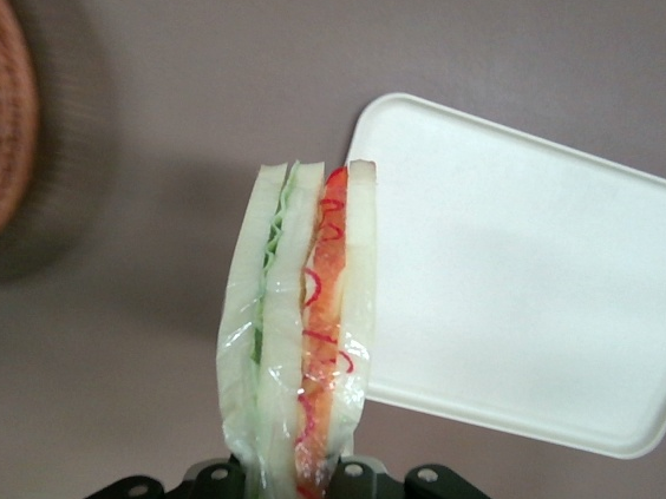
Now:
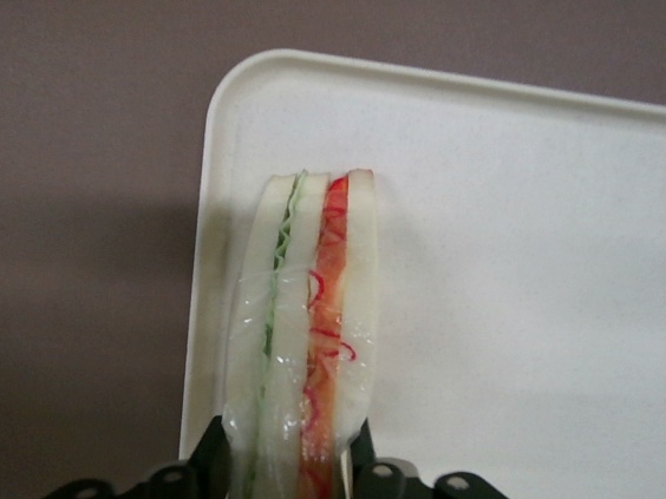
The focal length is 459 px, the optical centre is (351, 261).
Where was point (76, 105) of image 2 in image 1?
[278, 100]
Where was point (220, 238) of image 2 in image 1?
hidden
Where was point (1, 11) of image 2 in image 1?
[246, 40]
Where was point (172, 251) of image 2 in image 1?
hidden
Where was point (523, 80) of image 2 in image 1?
[528, 127]
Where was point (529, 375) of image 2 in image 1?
[501, 289]
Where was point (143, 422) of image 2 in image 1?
hidden
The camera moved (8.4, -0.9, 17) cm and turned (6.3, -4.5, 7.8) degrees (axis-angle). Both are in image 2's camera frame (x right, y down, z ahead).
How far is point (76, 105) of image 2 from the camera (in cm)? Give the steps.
In image 1: (278, 100)
Lens distortion: small
Without the rotation = (278, 100) rotated by (-6.3, 4.5, -7.8) degrees = (299, 164)
Parallax in x = 299 - 76 = 223 px
Pixels from centre = 299 - 351 = -52 px
Depth = (focal length · move right - pixels from centre · move ahead) / parallax = (459 · 8.4 - (-52) · 17) / 223 = (3855.6 - (-884)) / 223 = 4739.6 / 223 = 21.3 cm
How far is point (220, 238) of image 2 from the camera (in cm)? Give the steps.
In image 1: hidden, so can't triangulate
Depth ≈ 21.7 cm
